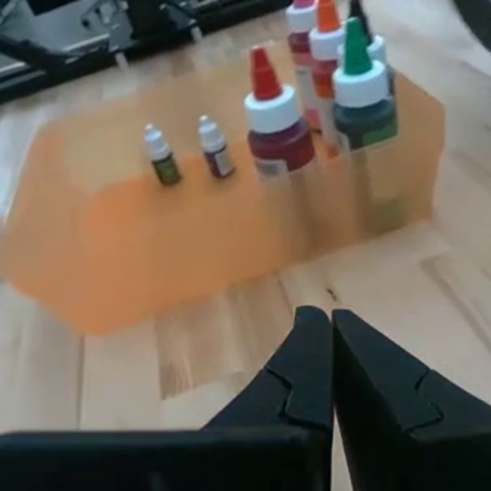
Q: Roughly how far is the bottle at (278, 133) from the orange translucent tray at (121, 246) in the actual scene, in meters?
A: I'd say 0.099 meters.
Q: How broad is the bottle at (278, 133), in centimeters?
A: roughly 2.6 centimeters
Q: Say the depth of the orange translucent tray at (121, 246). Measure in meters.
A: I'd say 0.246 meters.
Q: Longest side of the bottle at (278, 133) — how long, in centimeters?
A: It measures roughly 6.3 centimeters.
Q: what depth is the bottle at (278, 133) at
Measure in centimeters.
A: Roughly 24.4 centimeters.
